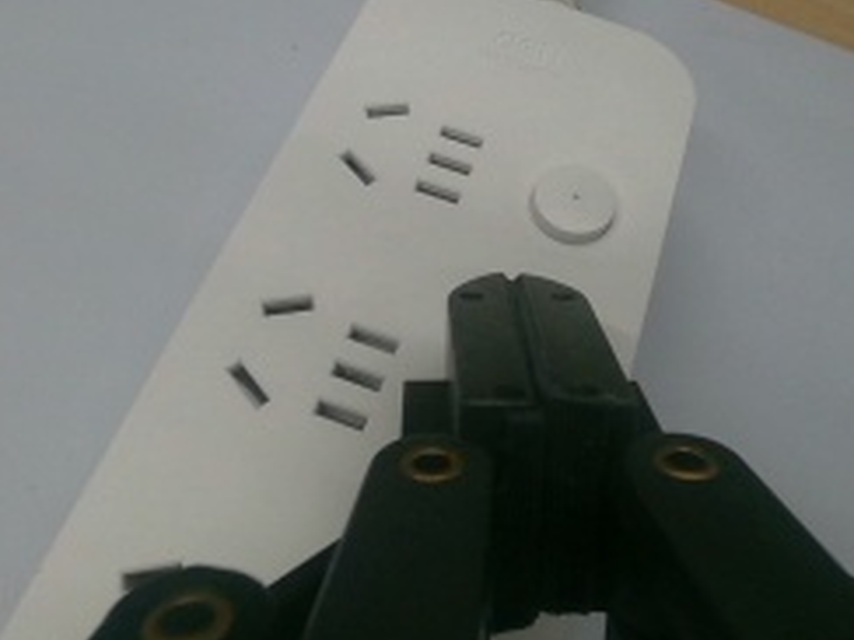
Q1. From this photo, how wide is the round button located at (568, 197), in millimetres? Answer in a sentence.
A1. In reality, the round button located at (568, 197) is 13 mm wide.

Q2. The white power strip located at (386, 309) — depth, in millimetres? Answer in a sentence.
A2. The white power strip located at (386, 309) appears at a camera distance of 115 mm.

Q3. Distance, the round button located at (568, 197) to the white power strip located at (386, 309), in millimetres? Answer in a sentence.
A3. From the round button located at (568, 197) to the white power strip located at (386, 309) it is 36 mm.

